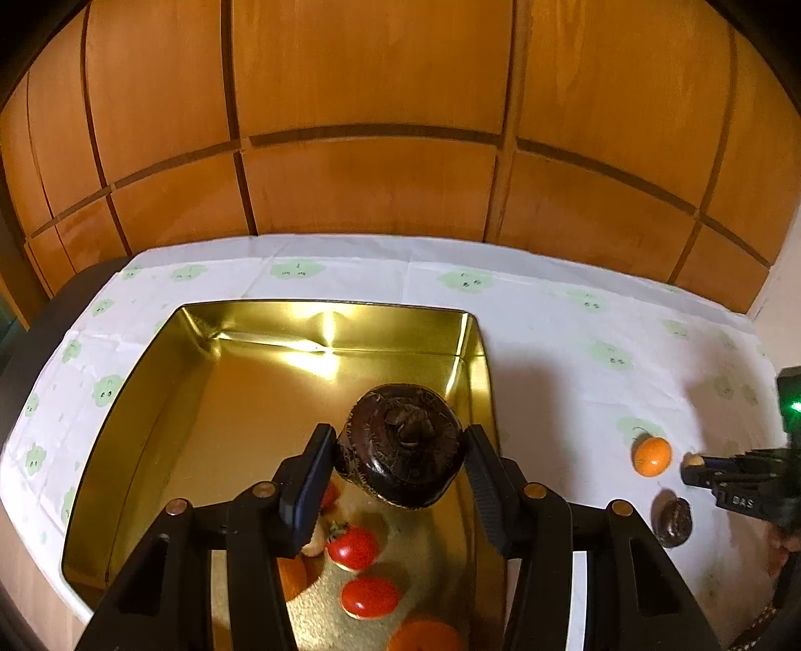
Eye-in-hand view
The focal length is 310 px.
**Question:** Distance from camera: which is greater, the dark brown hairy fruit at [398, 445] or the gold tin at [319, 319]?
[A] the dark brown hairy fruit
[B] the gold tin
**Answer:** [B]

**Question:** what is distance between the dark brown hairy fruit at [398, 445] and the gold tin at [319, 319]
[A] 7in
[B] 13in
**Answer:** [A]

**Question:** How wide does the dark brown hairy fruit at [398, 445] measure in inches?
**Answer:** 2in.

